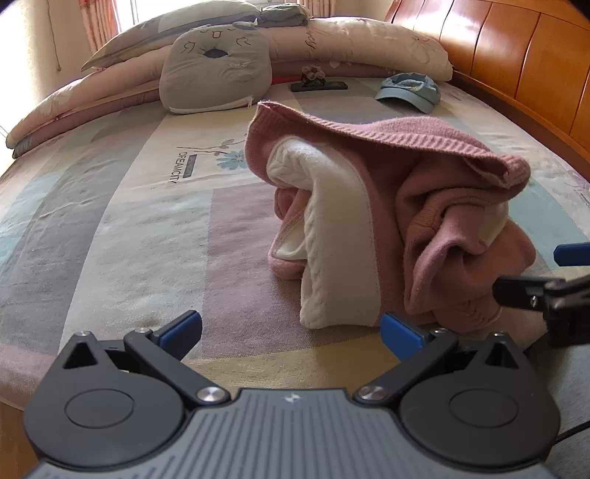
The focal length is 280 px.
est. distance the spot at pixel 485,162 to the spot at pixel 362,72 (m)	0.861
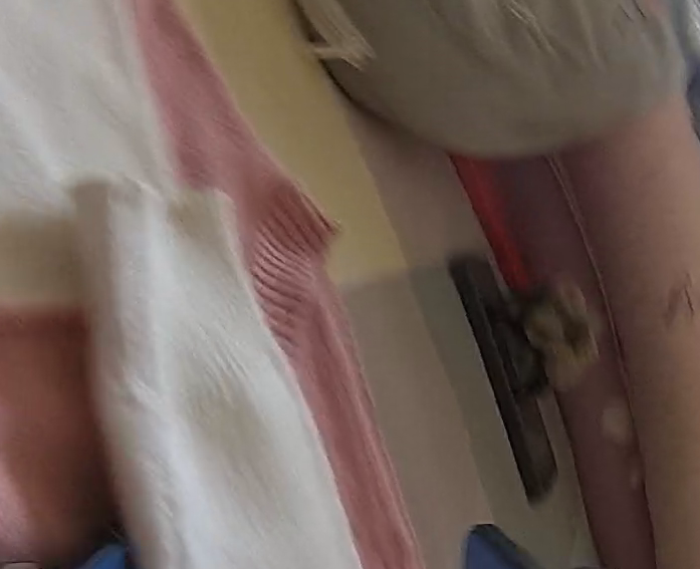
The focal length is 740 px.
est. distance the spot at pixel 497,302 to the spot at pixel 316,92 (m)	0.206
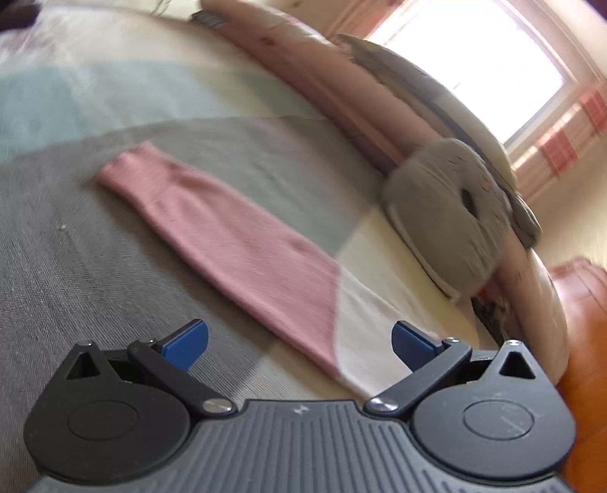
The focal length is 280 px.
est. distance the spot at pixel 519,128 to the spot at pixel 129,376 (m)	2.714
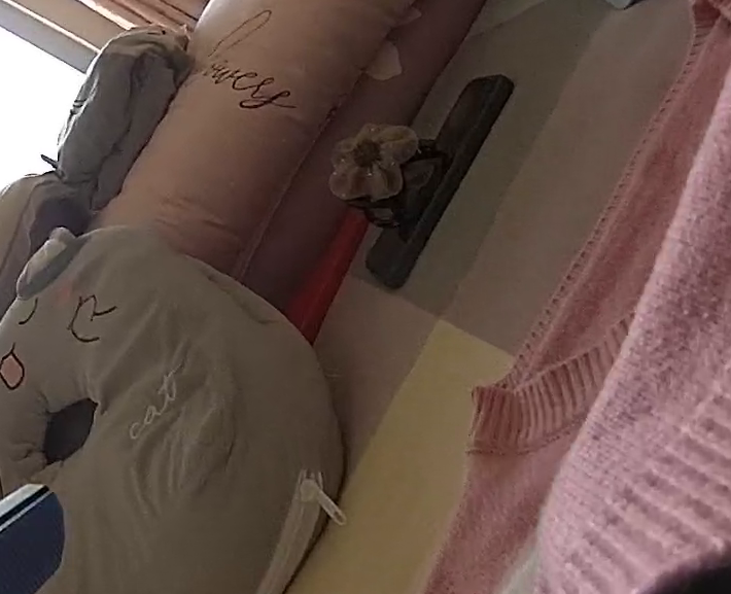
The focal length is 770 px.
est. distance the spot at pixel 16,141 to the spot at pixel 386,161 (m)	2.097
